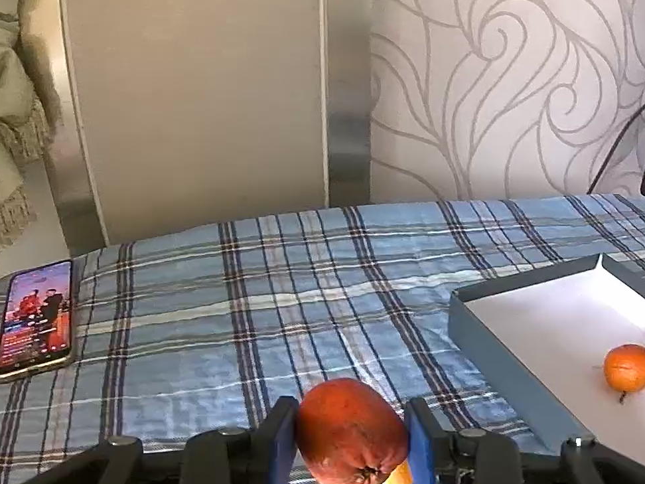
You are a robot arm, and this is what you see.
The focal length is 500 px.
Which one's further back, the phone or the wrinkled red fruit at (352, 435)? Tell me briefly. The phone.
Judging by the image, how wide do you think the wrinkled red fruit at (352, 435) is? Tell me briefly. 2.9cm, roughly.
So how far away from us is the plaid cloth in this picture? Tell me briefly. I'd say 39.7cm.
If you measured straight from the phone at (38, 310) to the wrinkled red fruit at (352, 435) with a ruler, what would you get? Tell me briefly. Around 39.8cm.
